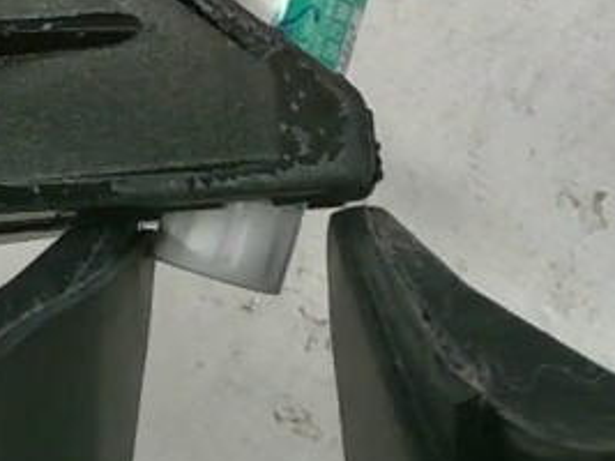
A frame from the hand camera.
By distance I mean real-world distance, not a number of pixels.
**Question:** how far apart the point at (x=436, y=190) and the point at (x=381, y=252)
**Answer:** 279 millimeters

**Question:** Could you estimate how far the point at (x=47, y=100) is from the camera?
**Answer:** 129 millimeters

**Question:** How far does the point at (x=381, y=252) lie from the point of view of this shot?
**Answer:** 120 millimeters

